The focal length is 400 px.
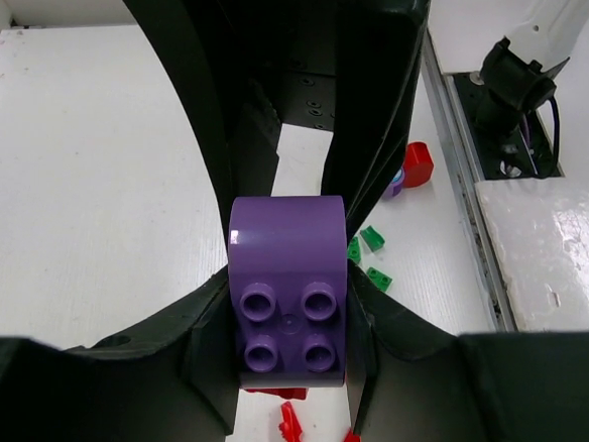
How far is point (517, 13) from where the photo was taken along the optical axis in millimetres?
687

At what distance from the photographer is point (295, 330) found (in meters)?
0.11

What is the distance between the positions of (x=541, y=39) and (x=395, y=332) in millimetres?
476

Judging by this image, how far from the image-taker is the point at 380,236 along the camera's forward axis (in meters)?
0.49

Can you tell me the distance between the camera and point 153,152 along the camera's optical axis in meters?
0.57

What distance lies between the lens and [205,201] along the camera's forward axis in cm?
53.2

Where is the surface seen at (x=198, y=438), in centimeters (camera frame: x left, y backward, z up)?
(2.0, -8.1, -4.5)

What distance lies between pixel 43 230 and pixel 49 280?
0.231 feet

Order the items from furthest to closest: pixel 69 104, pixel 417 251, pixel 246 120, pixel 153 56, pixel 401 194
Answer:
1. pixel 153 56
2. pixel 69 104
3. pixel 401 194
4. pixel 417 251
5. pixel 246 120

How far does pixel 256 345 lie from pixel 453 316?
41.3 centimetres

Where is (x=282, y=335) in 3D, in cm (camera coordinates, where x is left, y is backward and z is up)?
(0.3, -11.2, -3.2)

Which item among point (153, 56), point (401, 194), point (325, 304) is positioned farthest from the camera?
point (153, 56)

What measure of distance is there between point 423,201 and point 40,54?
648 mm

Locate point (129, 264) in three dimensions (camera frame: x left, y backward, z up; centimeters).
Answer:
(20.4, -49.3, -5.4)

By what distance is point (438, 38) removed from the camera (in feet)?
2.16

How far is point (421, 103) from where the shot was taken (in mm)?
605

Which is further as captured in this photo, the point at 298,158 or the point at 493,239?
the point at 298,158

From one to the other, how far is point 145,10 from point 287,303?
0.290 feet

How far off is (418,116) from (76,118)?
51.3cm

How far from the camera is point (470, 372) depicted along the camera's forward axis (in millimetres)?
33

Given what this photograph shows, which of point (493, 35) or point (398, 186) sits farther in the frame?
point (493, 35)

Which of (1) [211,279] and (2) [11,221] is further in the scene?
(2) [11,221]

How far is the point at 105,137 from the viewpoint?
0.58 metres
